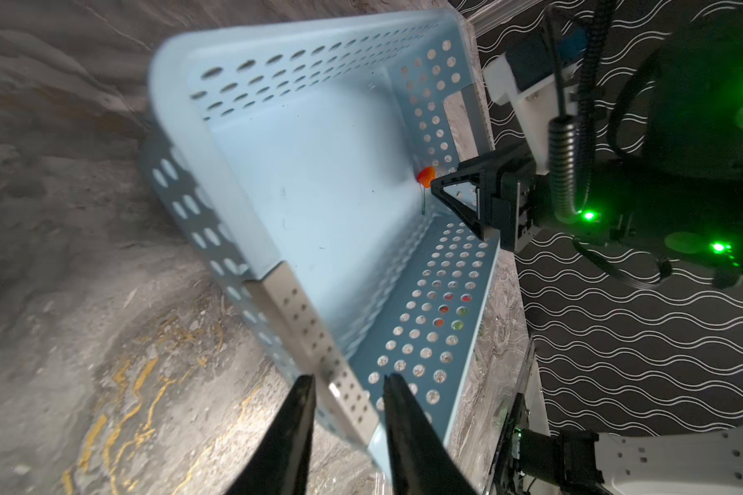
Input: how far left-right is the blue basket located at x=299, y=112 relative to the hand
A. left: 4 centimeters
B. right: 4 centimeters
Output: A
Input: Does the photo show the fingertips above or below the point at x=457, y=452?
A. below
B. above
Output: B
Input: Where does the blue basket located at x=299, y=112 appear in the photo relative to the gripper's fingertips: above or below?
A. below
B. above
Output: B
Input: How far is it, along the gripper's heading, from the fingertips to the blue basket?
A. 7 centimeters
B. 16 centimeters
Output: B
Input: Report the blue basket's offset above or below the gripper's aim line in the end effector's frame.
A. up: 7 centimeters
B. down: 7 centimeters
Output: A
